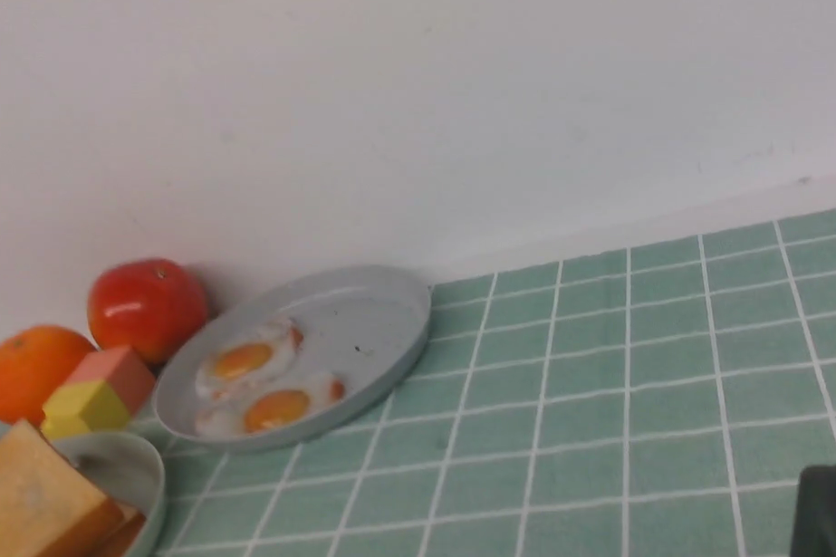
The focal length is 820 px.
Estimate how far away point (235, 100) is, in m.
0.549
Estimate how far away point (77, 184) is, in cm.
59.3
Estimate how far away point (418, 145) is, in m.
0.562
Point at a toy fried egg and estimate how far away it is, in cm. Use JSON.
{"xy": [252, 360], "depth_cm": 55.8}
